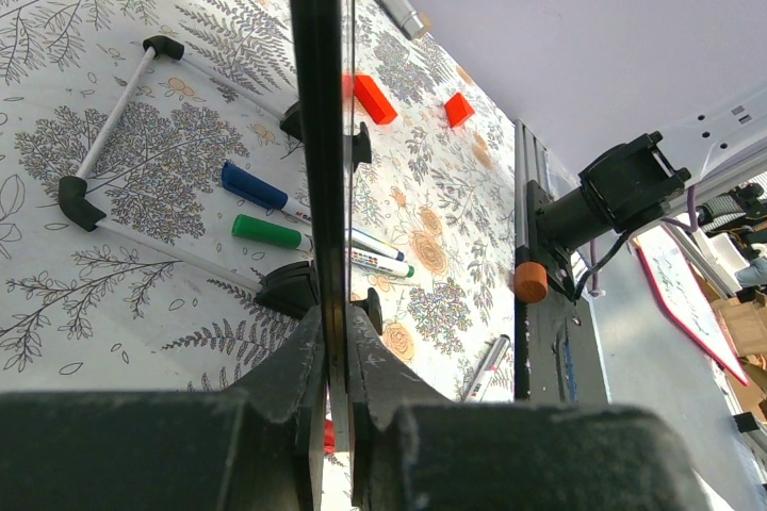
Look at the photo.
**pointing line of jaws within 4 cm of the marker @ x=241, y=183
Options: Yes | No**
No

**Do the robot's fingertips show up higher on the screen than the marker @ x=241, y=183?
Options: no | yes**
no

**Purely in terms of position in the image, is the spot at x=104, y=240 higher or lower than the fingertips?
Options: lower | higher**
higher

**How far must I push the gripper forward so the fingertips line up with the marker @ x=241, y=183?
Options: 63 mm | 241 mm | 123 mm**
123 mm

